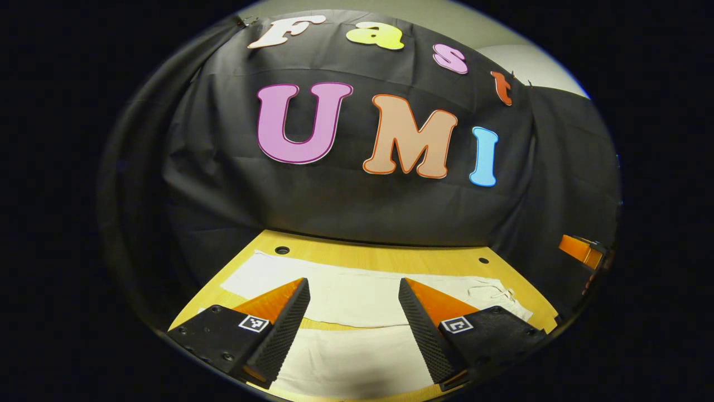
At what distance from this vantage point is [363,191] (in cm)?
56.9

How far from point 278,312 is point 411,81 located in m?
0.651

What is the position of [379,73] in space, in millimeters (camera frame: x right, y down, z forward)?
(68, -458, 409)

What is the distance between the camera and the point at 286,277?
0.425m

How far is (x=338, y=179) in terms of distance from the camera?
550 millimetres

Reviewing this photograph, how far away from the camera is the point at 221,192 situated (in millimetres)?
536

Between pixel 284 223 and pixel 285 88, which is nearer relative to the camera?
pixel 285 88

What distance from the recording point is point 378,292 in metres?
0.427

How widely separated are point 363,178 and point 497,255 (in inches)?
30.33

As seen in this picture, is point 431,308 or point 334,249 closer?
point 431,308

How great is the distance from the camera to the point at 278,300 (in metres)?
0.096

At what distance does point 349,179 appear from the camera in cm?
55.1

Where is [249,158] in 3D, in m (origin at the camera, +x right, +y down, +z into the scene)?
(-0.360, -0.172, 0.504)

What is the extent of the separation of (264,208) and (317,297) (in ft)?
1.323

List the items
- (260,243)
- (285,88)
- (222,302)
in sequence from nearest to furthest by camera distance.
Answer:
(222,302), (285,88), (260,243)

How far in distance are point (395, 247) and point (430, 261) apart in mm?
158

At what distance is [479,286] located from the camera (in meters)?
0.426
